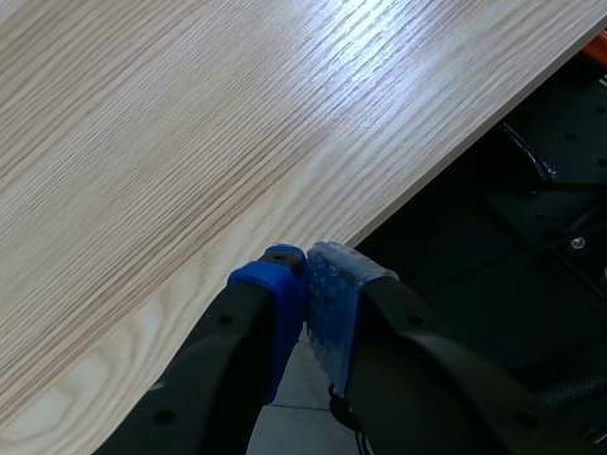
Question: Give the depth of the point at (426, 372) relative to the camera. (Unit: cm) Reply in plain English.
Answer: The point at (426, 372) sits about 7.8 cm away.

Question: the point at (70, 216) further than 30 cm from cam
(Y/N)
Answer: N.

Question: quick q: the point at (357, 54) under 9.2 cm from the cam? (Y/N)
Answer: N.

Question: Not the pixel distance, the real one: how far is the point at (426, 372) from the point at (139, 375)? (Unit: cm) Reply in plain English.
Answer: Approximately 15.2 cm.

